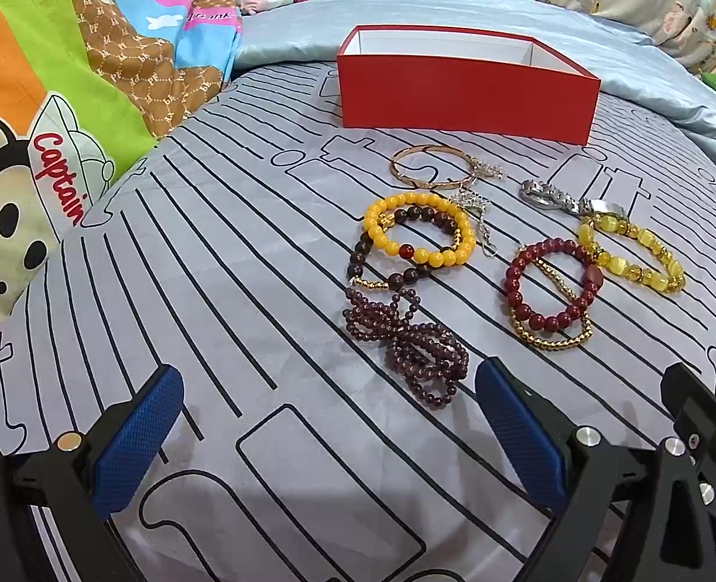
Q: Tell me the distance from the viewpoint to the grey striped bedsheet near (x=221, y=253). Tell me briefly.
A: 19 centimeters.
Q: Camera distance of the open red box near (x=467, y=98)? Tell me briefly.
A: Roughly 25 centimeters from the viewpoint.
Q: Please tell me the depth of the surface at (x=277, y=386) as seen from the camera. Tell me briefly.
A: Maybe 14 centimeters.
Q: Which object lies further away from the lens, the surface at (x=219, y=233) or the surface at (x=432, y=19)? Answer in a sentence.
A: The surface at (x=432, y=19) is further away.
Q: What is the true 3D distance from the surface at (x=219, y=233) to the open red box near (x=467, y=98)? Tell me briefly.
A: About 22 centimeters.
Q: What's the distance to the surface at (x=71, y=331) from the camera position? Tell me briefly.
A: Depth: 15 centimeters.
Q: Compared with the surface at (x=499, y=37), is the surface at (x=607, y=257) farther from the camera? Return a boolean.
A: False
